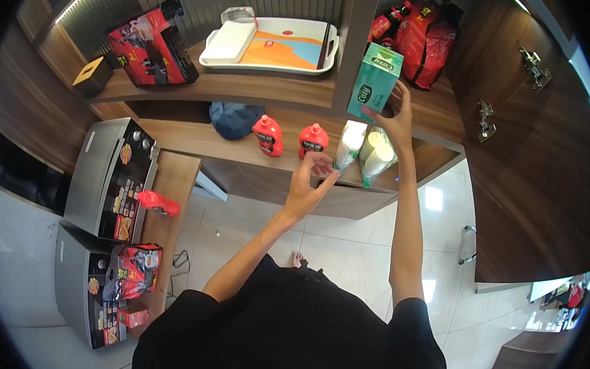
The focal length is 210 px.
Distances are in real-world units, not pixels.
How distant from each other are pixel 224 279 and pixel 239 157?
616mm

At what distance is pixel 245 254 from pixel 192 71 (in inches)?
18.45

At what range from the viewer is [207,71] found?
1.510 ft

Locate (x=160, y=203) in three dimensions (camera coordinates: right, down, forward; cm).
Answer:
(-50.2, 7.3, 66.3)

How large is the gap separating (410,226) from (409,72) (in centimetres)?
39.1

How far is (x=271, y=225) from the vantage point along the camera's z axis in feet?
1.297

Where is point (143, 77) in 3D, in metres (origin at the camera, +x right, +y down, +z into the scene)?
(-0.444, -0.314, 0.432)

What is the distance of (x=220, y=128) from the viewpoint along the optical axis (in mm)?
791

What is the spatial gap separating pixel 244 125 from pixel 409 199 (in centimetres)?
70.3

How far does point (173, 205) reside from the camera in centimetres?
72.0

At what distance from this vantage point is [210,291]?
1.144 feet

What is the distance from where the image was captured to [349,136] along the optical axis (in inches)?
26.21

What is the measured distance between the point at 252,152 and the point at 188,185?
1.061 ft

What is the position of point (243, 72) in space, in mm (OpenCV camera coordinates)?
(-129, -285, 465)

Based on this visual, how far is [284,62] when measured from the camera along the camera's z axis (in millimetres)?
470

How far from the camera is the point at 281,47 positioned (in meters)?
0.498

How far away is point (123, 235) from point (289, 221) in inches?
28.23

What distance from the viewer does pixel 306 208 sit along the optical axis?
0.386 m
